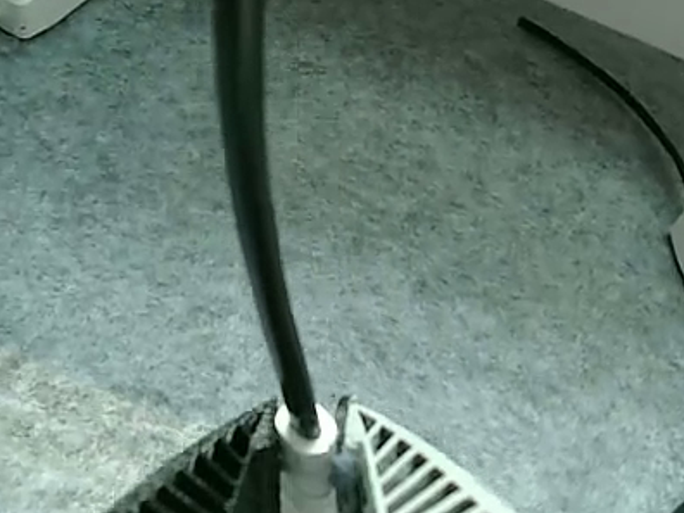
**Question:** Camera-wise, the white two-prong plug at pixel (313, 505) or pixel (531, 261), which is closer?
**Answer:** white two-prong plug at pixel (313, 505)

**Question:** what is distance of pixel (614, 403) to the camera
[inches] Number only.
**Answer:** 10.0

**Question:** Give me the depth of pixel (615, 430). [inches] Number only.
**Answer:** 9.8

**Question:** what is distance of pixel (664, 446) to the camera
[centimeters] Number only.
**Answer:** 25.0

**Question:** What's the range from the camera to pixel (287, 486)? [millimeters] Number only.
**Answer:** 120

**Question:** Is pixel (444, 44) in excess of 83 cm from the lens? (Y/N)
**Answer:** N

